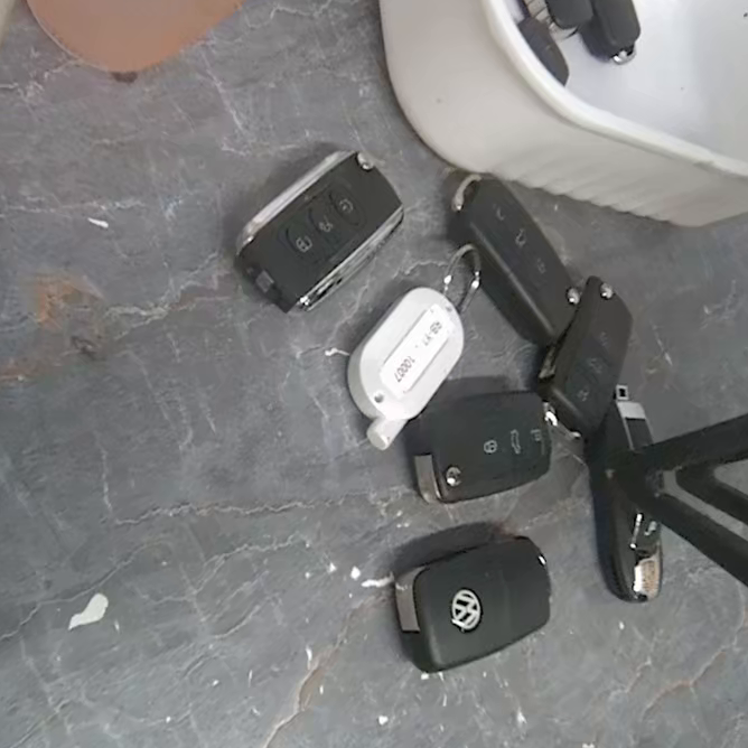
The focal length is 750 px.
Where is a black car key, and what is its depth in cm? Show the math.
Pixel: (473, 604)
Endpoints: (458, 553), (493, 652)
Size in the image = √((493 − 458)² + (652 − 553)²) = 105 px
Physical size ≈ 3.3 cm
Depth = focal length × physical size ÷ size in the image = 750 × 3.3 ÷ 105 = 23.6 cm
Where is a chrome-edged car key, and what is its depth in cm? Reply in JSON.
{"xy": [577, 375], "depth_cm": 30.4}
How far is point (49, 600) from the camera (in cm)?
19.8
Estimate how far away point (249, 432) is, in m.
0.238
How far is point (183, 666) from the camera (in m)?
0.214
